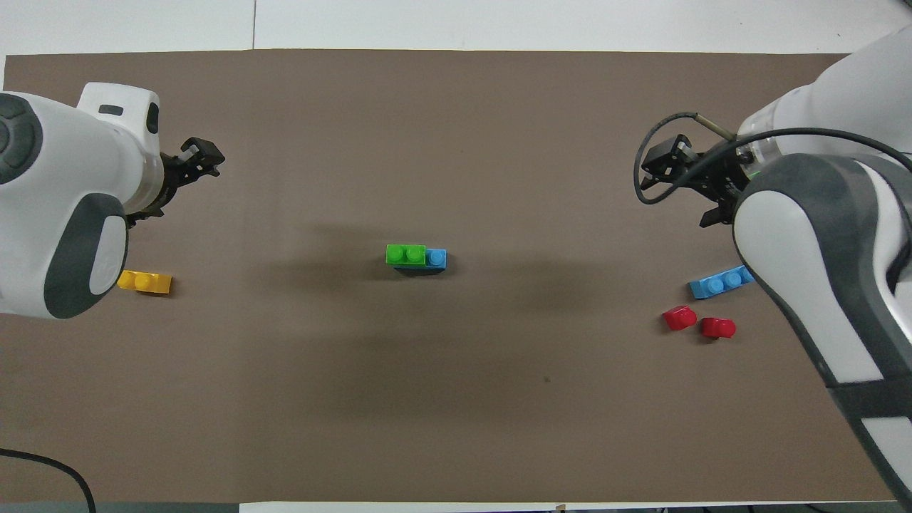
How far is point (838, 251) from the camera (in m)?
0.302
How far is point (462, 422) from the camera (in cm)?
82.8
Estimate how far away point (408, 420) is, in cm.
82.5
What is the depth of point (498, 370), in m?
0.840
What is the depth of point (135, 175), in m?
0.457
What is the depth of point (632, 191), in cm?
87.3
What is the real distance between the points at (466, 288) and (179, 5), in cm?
75.7
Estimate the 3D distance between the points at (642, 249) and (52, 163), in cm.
79.9
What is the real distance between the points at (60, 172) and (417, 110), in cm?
60.8
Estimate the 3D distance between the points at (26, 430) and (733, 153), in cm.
112.0
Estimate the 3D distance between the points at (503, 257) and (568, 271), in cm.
11.6
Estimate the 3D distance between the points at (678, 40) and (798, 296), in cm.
74.1
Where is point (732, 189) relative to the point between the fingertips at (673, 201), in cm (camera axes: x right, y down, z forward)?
-0.3, 0.3, -14.1
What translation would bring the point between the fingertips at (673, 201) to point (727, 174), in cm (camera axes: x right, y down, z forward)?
-1.1, -1.1, -14.7
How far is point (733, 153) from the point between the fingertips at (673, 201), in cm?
16.1
